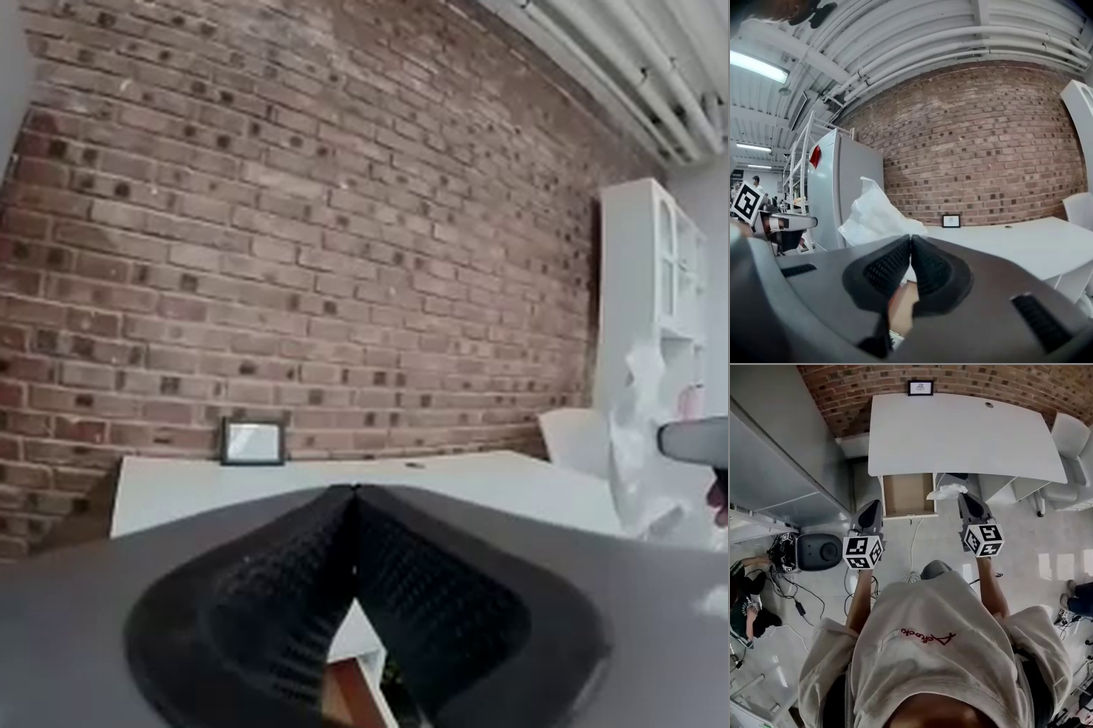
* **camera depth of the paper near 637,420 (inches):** 9.3
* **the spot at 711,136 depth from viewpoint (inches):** 74.4
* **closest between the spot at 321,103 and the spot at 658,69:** spot at 321,103
